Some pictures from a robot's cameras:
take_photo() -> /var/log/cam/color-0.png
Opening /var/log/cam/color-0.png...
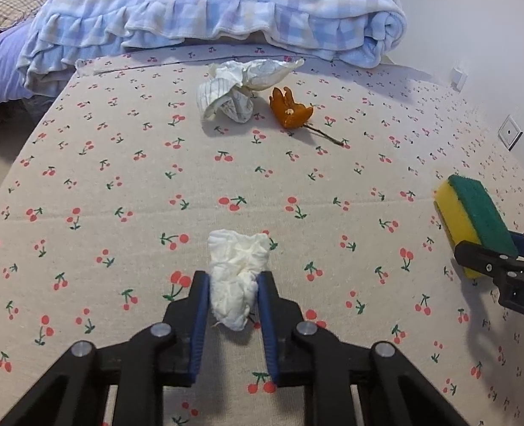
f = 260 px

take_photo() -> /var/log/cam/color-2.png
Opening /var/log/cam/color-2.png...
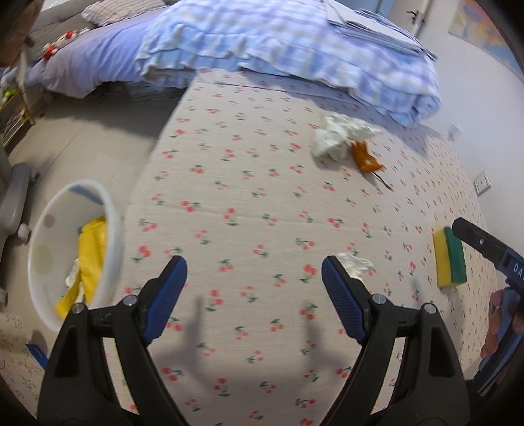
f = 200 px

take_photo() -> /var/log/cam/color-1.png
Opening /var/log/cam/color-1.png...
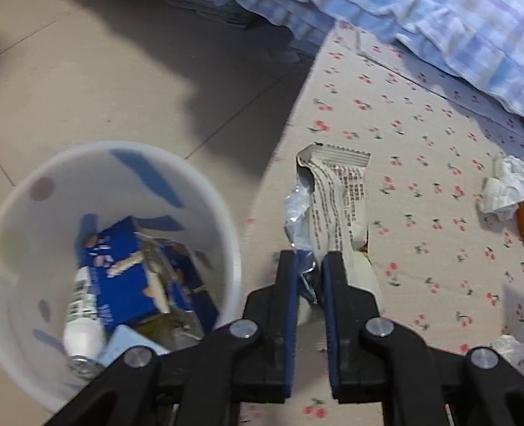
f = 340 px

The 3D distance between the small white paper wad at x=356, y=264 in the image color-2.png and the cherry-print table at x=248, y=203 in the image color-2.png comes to 12.7 cm.
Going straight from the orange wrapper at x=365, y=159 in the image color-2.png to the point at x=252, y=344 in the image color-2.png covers 25.7 cm.
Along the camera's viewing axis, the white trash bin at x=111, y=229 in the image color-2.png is 15.0 cm out.
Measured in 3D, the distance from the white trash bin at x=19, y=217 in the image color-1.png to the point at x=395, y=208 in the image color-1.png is 29.5 cm.
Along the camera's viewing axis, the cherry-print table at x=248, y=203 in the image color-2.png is 20.1 cm out.
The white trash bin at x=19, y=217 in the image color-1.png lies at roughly 20.8 cm from the camera.
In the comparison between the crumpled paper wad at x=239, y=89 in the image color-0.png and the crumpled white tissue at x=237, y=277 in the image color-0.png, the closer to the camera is the crumpled white tissue.
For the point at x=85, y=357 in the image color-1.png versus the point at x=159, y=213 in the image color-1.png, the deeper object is the point at x=159, y=213 in the image color-1.png.
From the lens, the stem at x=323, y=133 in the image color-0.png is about 23.3 cm away.
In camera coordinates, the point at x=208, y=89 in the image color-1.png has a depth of 70.2 cm.
